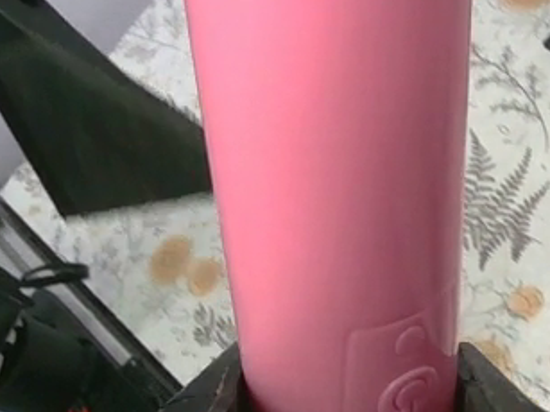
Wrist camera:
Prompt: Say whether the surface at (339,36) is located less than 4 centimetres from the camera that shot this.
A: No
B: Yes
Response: A

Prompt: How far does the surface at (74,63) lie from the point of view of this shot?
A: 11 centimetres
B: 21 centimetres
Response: B

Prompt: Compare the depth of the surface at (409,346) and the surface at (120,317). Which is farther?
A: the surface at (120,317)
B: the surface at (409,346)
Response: A

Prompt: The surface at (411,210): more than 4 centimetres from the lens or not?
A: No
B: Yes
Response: B

